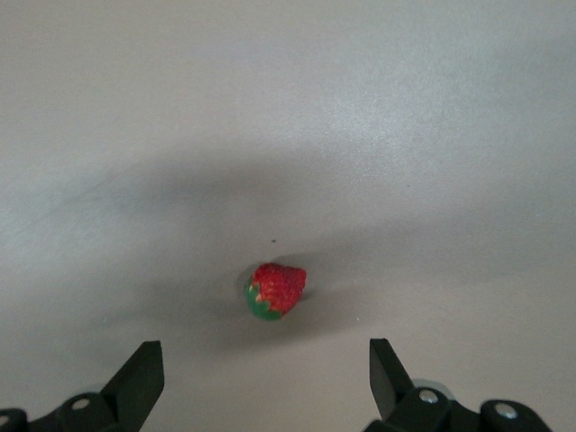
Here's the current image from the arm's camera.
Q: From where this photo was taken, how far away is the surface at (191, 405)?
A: Approximately 24.4 cm
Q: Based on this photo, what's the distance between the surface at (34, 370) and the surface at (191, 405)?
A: Approximately 11.2 cm
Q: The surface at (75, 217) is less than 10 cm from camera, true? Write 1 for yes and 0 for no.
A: 0
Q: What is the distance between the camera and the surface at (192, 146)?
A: Approximately 21.1 cm
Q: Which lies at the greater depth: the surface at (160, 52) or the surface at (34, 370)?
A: The surface at (34, 370)
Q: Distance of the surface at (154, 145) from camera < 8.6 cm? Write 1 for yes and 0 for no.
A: 0
